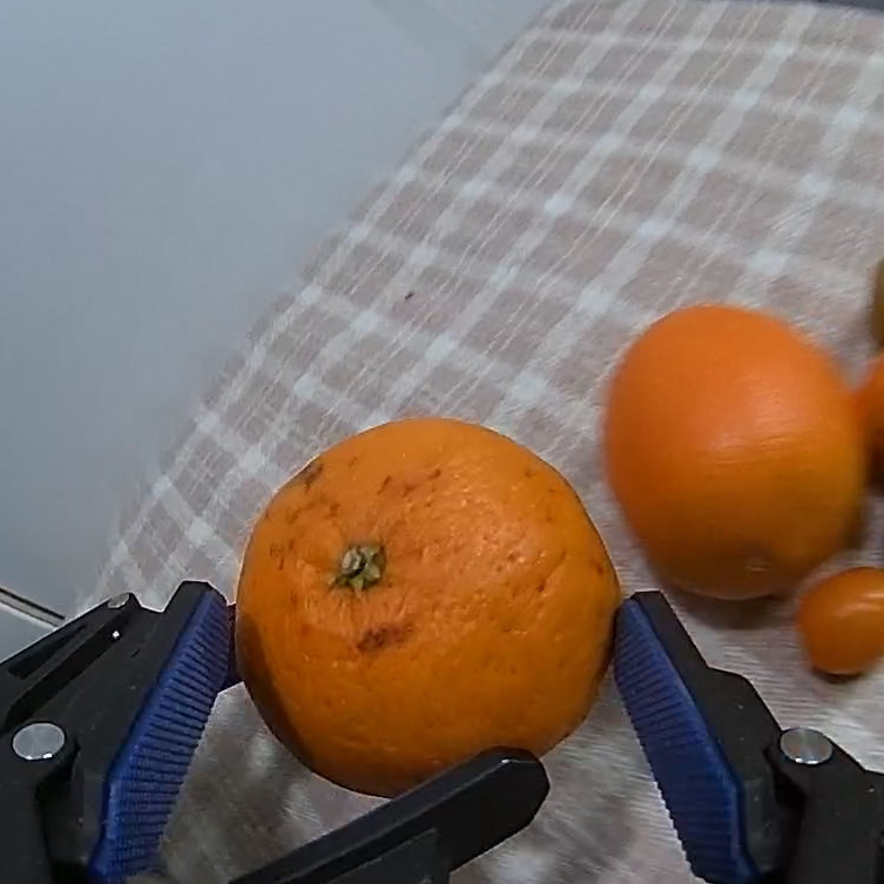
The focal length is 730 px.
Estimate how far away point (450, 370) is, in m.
0.266
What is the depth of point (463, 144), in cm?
34.1
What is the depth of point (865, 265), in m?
0.190
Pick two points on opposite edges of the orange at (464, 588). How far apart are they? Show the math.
Real size ~ 6.4 cm
Opposite edges: (239, 651), (605, 549)
Size in pixels = sqrt((605 - 239)**2 + (651 - 549)**2) = 380 px
